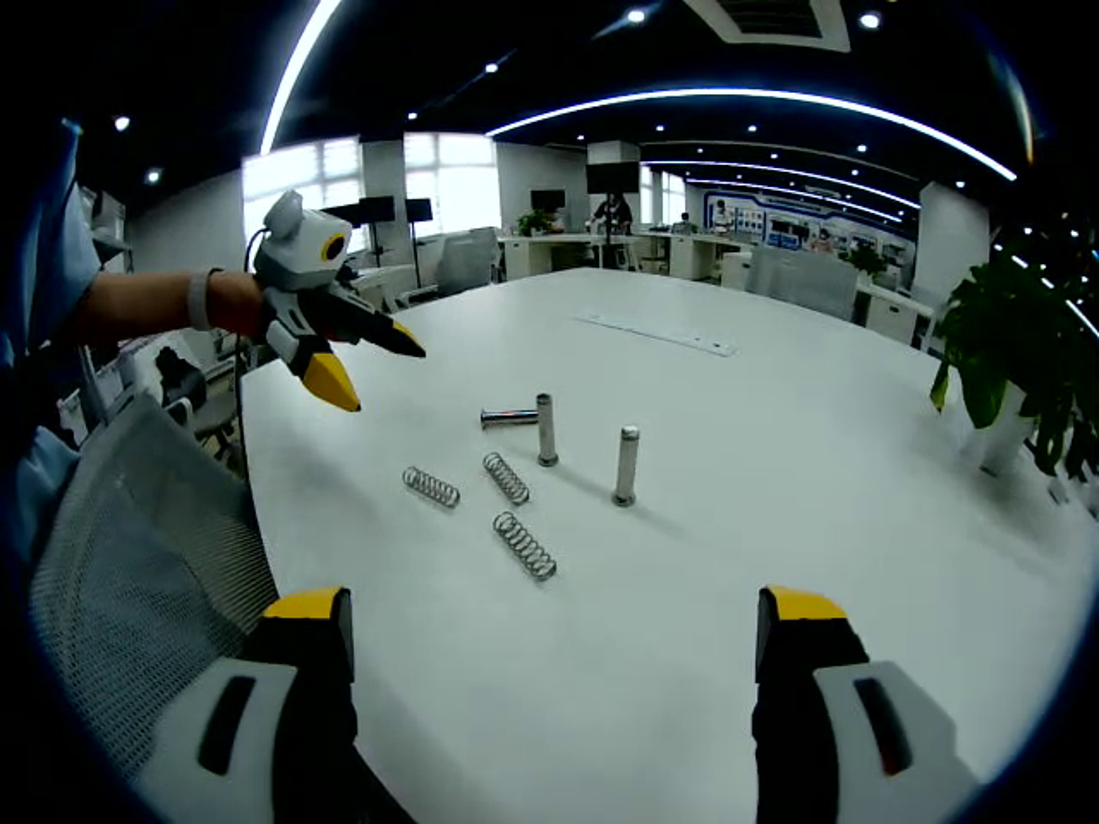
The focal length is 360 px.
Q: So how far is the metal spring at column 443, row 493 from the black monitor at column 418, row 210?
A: 4.865 meters
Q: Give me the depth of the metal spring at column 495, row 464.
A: 0.286 meters
